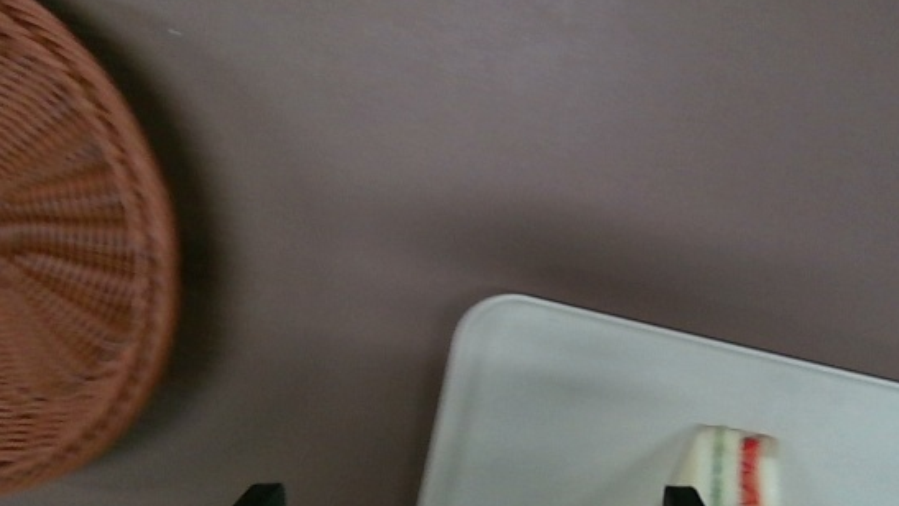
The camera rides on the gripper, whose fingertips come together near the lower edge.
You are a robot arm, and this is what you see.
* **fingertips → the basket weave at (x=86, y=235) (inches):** 12.3
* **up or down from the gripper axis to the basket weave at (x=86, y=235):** up
